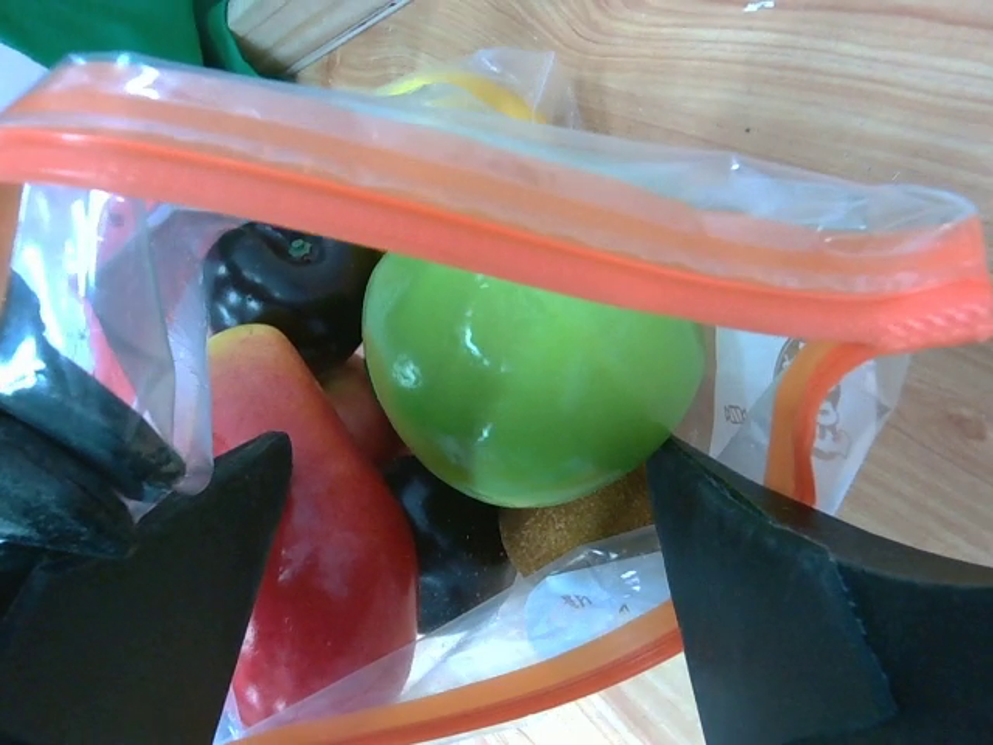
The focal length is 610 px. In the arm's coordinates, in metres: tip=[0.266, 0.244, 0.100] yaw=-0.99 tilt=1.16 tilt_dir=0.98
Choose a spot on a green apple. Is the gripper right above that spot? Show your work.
Green apple: pixel (529, 395)
Going straight down, the gripper lands at: (465, 447)
Gap right in the image ≈ 0.030 m
Gap up in the image ≈ 0.010 m
Image right, in the arm's axes = (cos(yaw), sin(yaw)) = (cos(-0.99), sin(-0.99)) = (0.549, -0.836)
Image up, in the arm's axes = (-sin(yaw), cos(yaw)) = (0.836, 0.549)
Move = gap right · image right + gap up · image up = 0.030 · (0.549, -0.836) + 0.010 · (0.836, 0.549) = (0.025, -0.020) m
New position = tip + move = (0.266, 0.244) + (0.025, -0.020) = (0.291, 0.224) m
Distance to move = √(0.025² + (-0.020)²) = 0.032 m
Lined up (within 0.02 m)? 0.032 ≥ 0.02, so no
